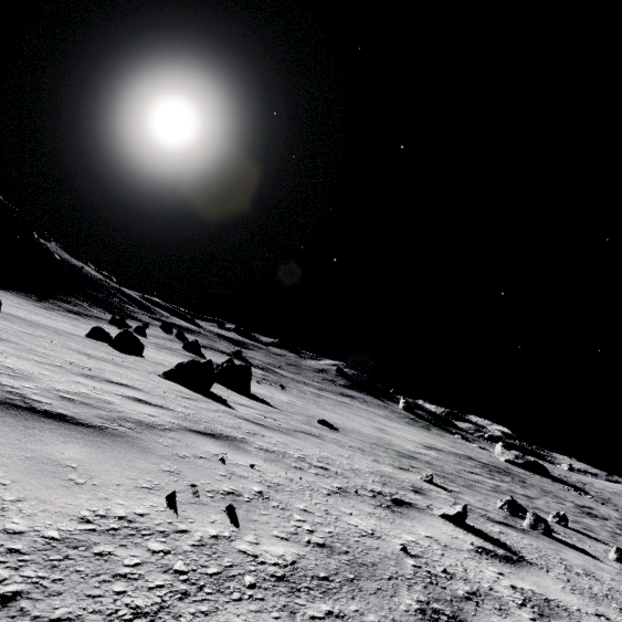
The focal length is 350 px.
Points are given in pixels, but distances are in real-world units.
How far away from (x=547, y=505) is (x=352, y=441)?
9.68m

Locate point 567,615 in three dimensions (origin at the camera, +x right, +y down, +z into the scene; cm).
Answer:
(162, 193, 217)

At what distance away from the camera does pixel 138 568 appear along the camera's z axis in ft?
4.11

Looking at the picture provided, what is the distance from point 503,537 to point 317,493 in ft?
8.39

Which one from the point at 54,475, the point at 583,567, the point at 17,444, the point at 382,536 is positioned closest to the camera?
the point at 54,475

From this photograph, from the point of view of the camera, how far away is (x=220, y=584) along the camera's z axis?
1.31 meters

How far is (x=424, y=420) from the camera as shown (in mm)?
75999

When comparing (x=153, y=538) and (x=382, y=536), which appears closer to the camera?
(x=153, y=538)

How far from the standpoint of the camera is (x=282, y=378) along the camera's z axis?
51.6 meters

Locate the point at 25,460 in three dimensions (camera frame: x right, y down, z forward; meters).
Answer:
(-1.42, 0.75, 1.79)

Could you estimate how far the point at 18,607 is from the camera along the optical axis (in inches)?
37.1

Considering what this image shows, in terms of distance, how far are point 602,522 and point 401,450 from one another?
34.9 feet

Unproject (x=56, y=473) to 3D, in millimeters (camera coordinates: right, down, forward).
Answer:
(-1245, 805, 1757)

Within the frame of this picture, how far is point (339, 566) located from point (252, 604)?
682 millimetres

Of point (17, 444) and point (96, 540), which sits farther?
point (17, 444)

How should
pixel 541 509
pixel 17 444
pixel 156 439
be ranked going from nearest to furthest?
1. pixel 17 444
2. pixel 156 439
3. pixel 541 509

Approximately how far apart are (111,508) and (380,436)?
17.6 metres

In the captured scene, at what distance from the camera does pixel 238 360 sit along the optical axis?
48.3 meters

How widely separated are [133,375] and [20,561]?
645 centimetres

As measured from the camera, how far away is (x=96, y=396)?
12.5ft

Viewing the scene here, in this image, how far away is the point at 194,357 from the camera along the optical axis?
29.8 meters

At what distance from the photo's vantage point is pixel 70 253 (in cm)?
6994

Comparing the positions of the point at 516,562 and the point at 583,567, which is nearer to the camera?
the point at 516,562
